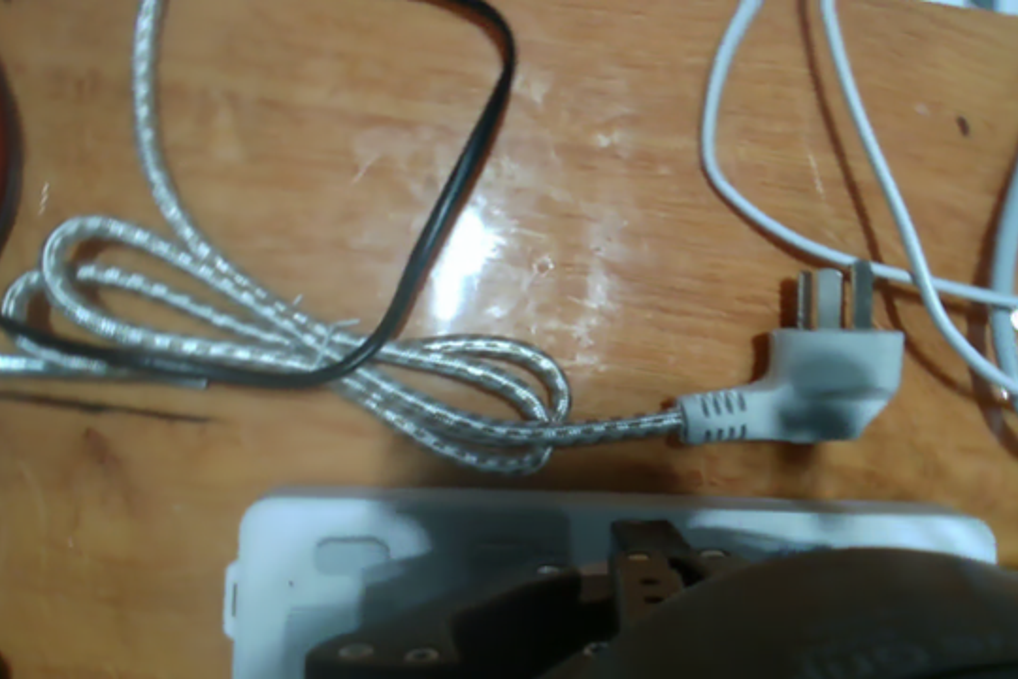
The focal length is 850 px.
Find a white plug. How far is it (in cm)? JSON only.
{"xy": [822, 393], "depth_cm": 24.5}
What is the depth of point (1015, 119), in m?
0.28
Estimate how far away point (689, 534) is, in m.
0.24
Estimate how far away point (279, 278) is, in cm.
26.6
